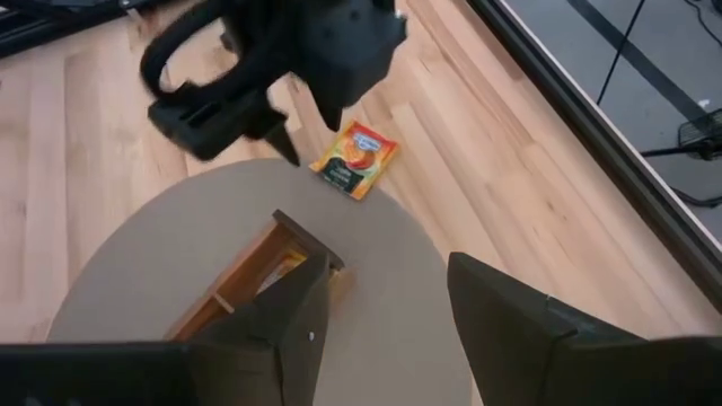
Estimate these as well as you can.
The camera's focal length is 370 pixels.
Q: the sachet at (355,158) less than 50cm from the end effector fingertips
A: yep
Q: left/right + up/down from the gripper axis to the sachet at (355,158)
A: 1.3cm left, then 3.2cm down
